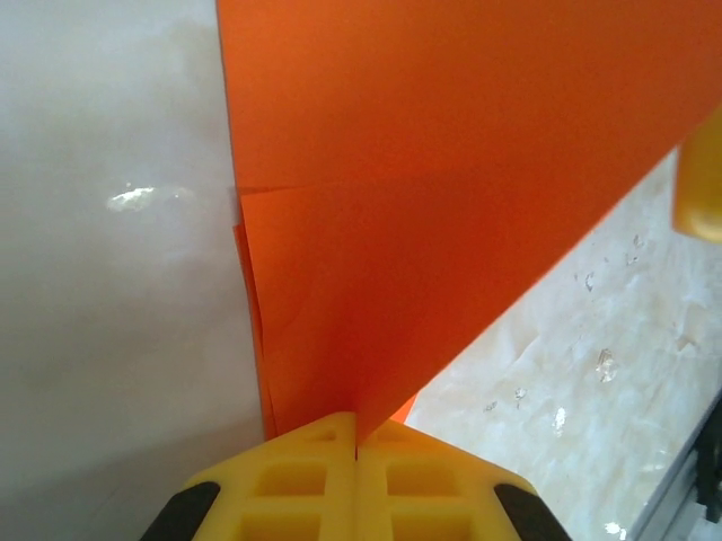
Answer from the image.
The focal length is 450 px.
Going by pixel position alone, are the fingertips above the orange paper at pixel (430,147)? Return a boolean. false
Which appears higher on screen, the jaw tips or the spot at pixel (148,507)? the jaw tips
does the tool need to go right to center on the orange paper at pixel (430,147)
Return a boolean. true
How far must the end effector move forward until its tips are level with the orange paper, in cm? 2.2
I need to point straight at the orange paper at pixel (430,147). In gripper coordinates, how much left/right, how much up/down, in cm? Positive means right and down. (1.4, -5.6)
